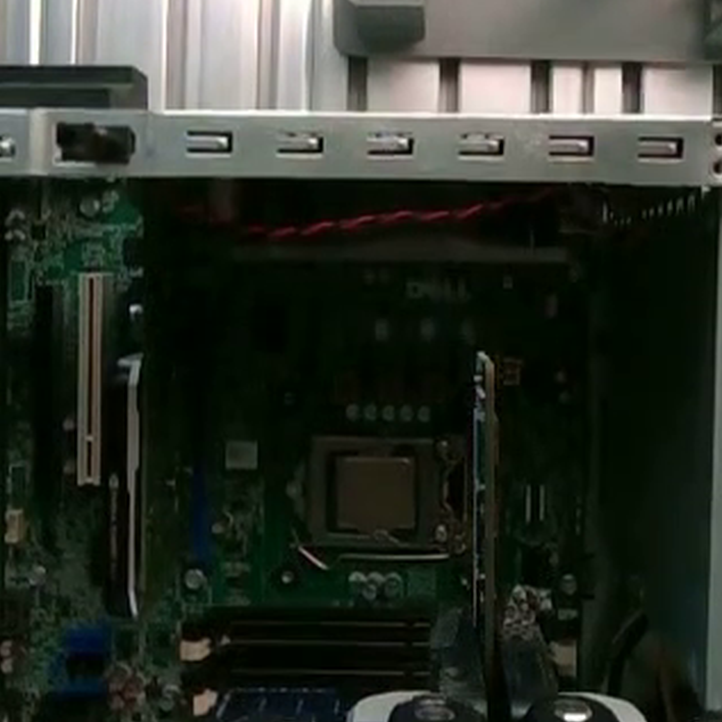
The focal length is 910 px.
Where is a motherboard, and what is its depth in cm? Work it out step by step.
Position in the image: (260, 452)
Edge pixels: (6, 484), (584, 502)
Apparent size = √((584 - 6)² + (502 - 484)²) = 578 px
Actual size ≈ 24.2 cm
Depth = focal length × actual size / apparent size = 910 × 24.2 / 578 = 38.1 cm
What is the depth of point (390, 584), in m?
0.374
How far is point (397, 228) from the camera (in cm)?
23.3
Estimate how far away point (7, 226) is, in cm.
37.2
